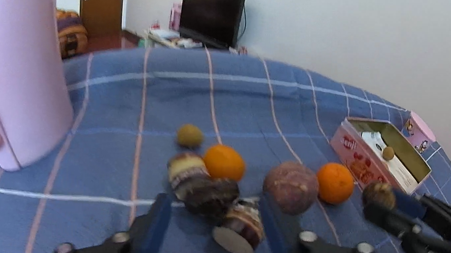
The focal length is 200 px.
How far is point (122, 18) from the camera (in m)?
3.136
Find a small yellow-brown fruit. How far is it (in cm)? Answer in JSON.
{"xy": [188, 134], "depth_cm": 20.5}
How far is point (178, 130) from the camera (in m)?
0.208
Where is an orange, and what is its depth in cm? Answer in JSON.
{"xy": [336, 179], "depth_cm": 17.5}
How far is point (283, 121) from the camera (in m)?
0.281
